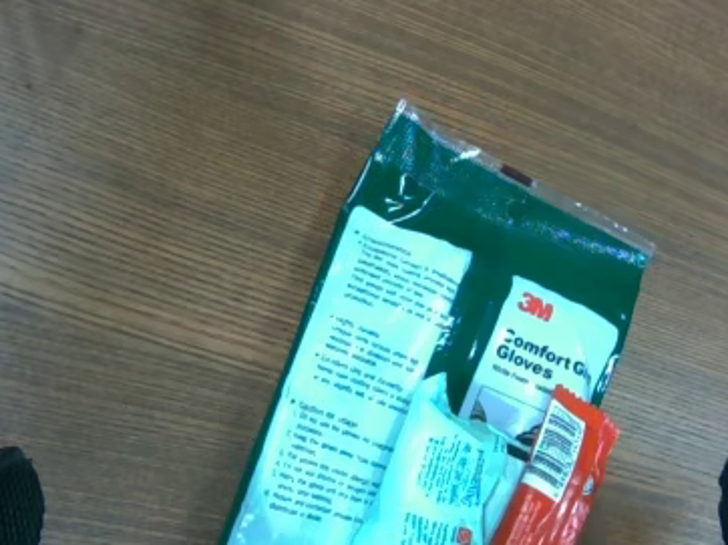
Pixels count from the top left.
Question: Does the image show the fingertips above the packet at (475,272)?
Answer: No.

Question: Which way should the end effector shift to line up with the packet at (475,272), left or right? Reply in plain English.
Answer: Right, that's it.

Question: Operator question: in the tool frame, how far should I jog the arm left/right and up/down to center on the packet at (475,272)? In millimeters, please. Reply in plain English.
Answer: You'd move 38 mm right and 50 mm down.

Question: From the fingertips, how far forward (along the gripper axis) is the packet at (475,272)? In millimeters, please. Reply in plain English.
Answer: Roughly 162 mm ahead of the tips.

